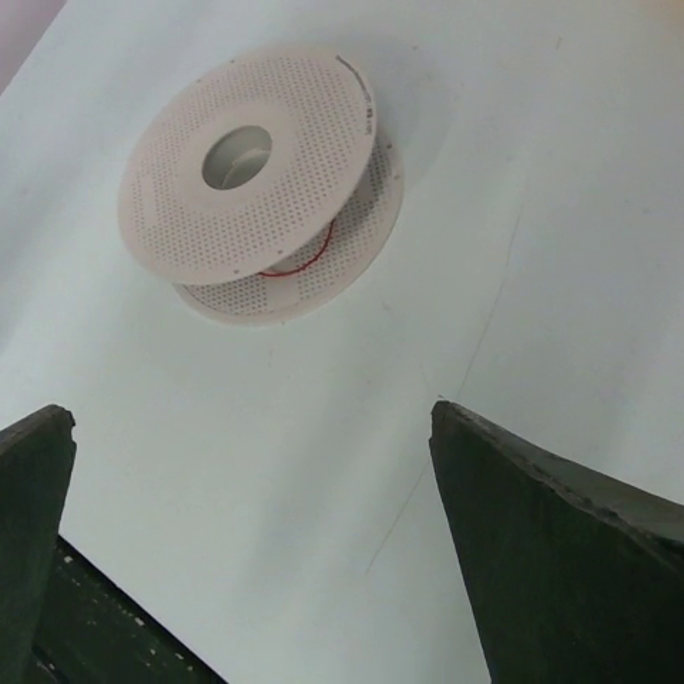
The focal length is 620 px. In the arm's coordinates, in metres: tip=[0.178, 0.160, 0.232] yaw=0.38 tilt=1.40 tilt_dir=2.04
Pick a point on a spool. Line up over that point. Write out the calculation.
Spool: pixel (262, 181)
Going straight down, the gripper lands at: (443, 552)
Gap right in the picture ≈ -0.067 m
Gap up in the picture ≈ 0.224 m
Picture right, in the arm's axes = (cos(yaw), sin(yaw)) = (cos(0.38), sin(0.38)) = (0.929, 0.371)
Picture up, in the arm's axes = (-sin(yaw), cos(yaw)) = (-0.371, 0.929)
Move = gap right · picture right + gap up · picture up = -0.067 · (0.929, 0.371) + 0.224 · (-0.371, 0.929) = (-0.145, 0.183) m
New position = tip + move = (0.178, 0.160) + (-0.145, 0.183) = (0.033, 0.343) m
Distance to move = √((-0.145)² + 0.183²) = 0.233 m
Already lined up (within 0.02 m)? 0.233 ≥ 0.02, so no
